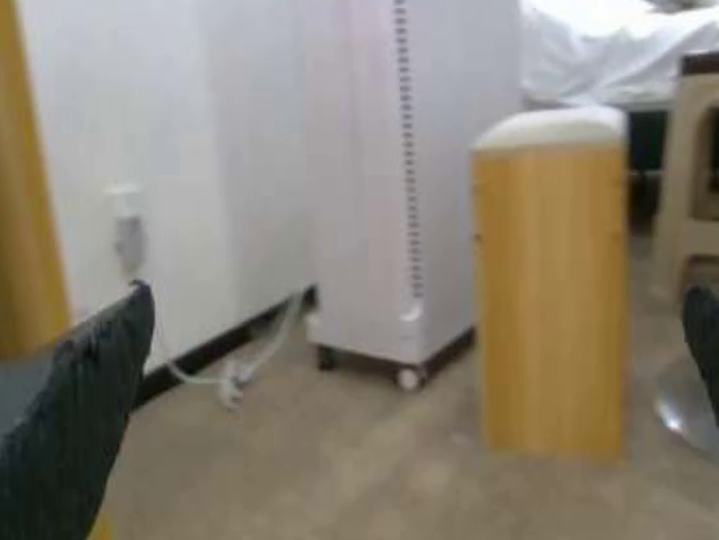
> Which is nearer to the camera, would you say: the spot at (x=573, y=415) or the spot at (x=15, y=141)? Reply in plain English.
Checking the spot at (x=573, y=415) against the spot at (x=15, y=141), the one with less depth is the spot at (x=15, y=141).
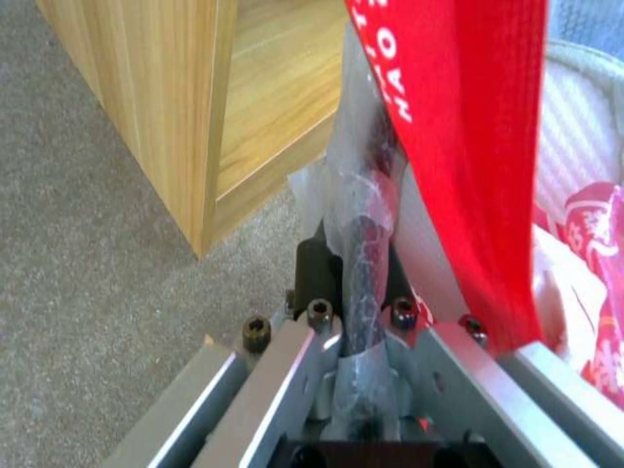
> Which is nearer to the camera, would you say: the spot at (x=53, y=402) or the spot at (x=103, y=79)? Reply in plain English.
Checking the spot at (x=53, y=402) against the spot at (x=103, y=79), the one with less depth is the spot at (x=53, y=402).
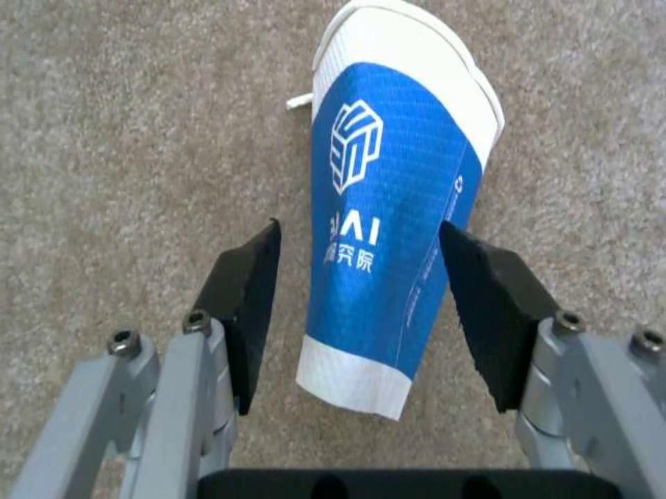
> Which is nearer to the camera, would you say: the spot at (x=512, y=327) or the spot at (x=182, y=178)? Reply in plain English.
Checking the spot at (x=512, y=327) against the spot at (x=182, y=178), the one with less depth is the spot at (x=512, y=327).
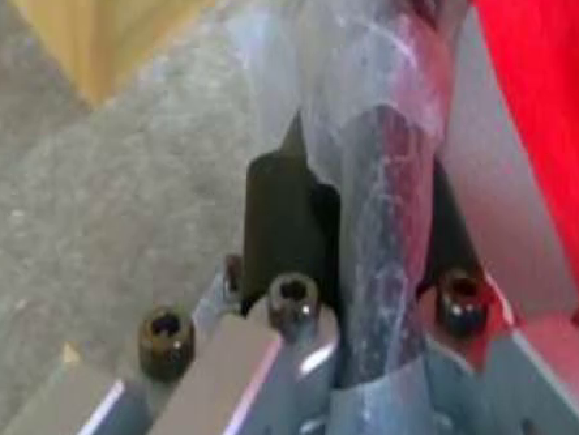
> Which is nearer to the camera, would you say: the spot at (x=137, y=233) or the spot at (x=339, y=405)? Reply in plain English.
Checking the spot at (x=137, y=233) against the spot at (x=339, y=405), the one with less depth is the spot at (x=339, y=405).
